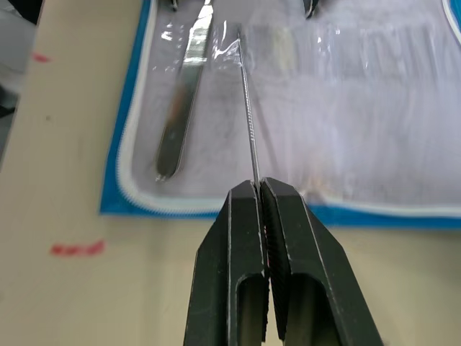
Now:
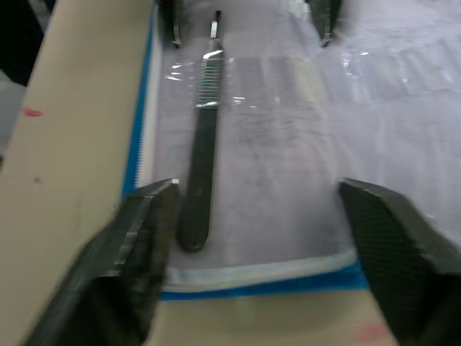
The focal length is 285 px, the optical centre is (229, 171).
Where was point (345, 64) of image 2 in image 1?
[317, 40]
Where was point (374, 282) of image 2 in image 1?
on the gripper
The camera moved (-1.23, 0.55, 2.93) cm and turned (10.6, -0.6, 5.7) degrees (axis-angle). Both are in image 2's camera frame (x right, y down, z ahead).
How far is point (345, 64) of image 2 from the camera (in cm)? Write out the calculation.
In image 1: (317, 40)
Lens distortion: small
Corrected for the turn = (317, 40) rotated by (-10.6, 0.6, -5.7) degrees = (304, 92)
Disparity in x = 304 − 345 = -41 px
Pixels from centre = 304 − 229 = 75 px
Depth = (focal length × move right − pixels from centre × move ahead) / disparity = (285 × (-1.23) − 75 × 2.93) / (-41) = (-350.55 − 219.75) / (-41) = -570.3 / (-41) = 13.9 cm
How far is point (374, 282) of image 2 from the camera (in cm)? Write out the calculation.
In image 1: it moves with the camera, so can't triangulate
Depth ≈ 7.7 cm
